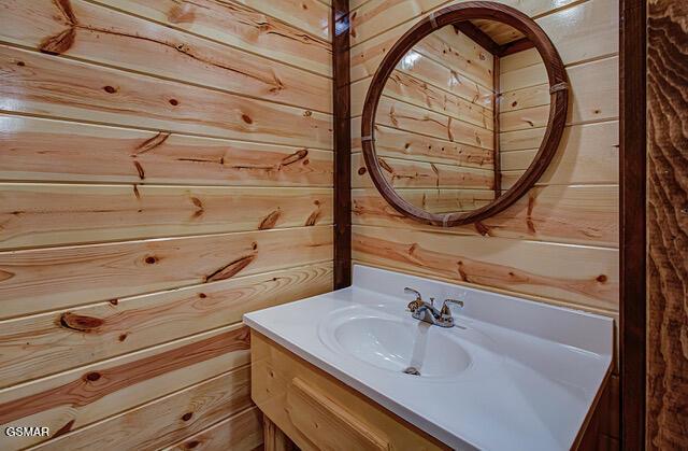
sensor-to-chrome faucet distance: 95.6 centimeters
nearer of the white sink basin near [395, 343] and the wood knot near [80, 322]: The wood knot
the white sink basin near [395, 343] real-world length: 39.6 centimeters
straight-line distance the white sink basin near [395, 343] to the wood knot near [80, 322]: 72.8 centimeters
